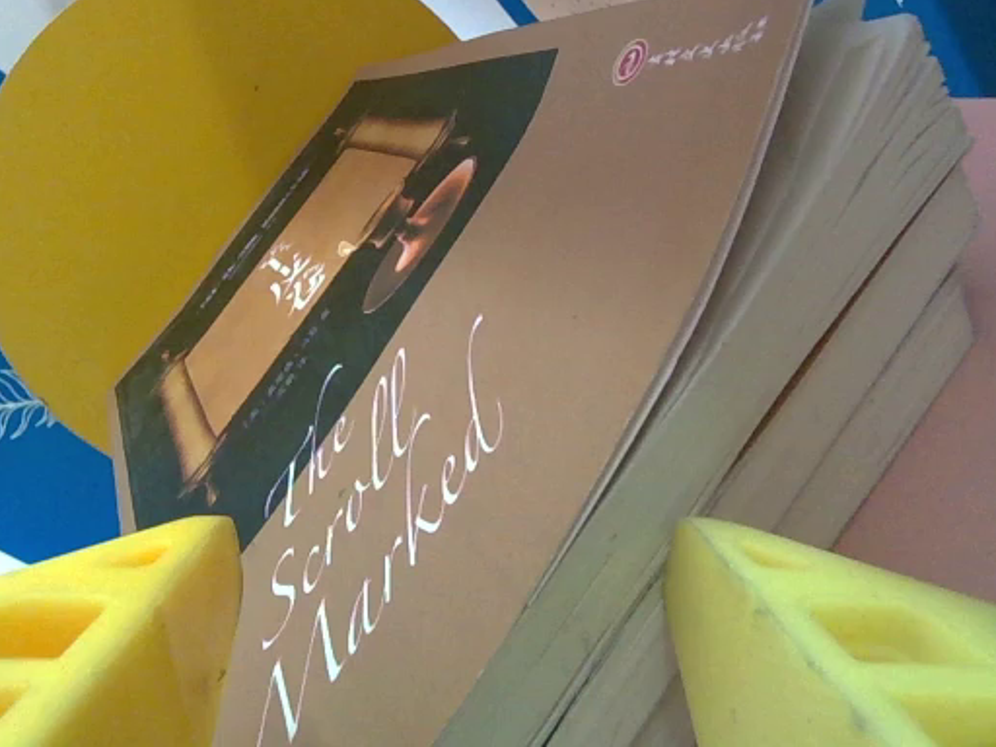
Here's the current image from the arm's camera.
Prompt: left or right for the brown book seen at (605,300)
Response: Hmm, right.

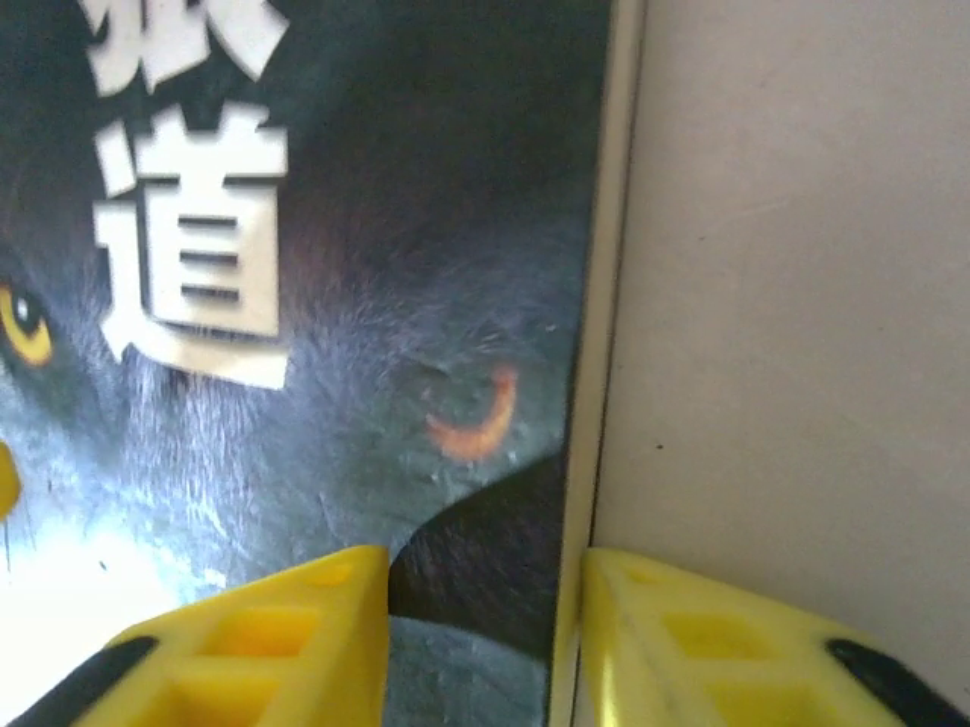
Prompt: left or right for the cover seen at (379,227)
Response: Hmm, left.

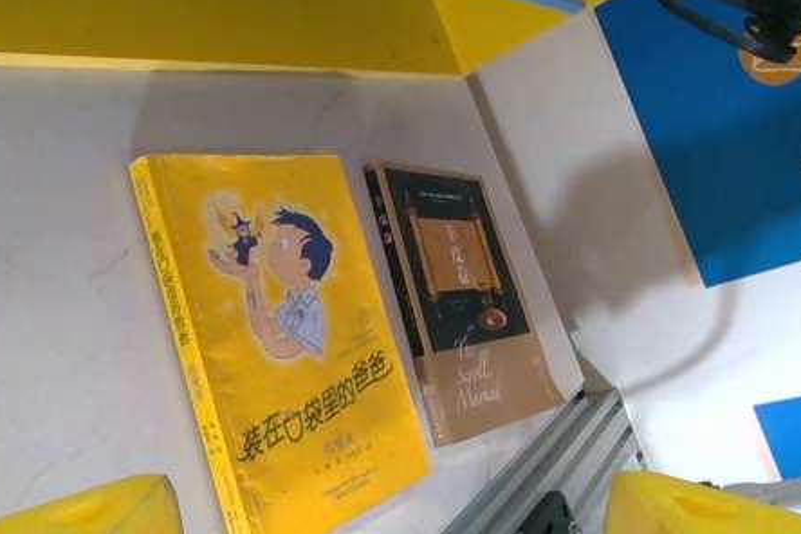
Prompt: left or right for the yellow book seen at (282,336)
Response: Hmm, left.

